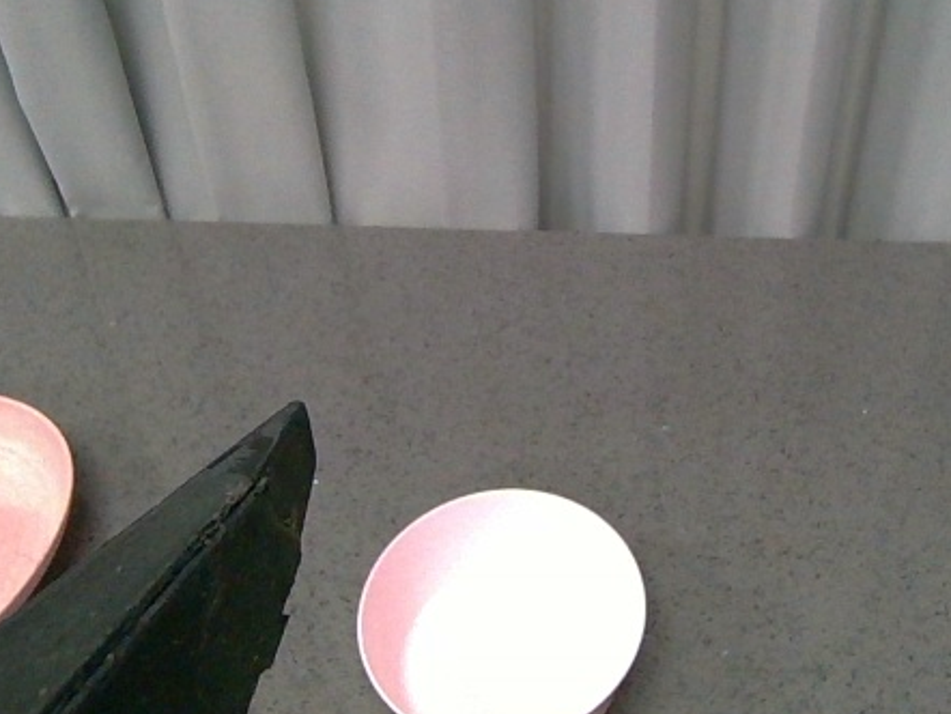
shift to point the fingers at the bowl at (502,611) = left 0.045 m, down 0.294 m
gripper approach distance the bowl = 0.188 m
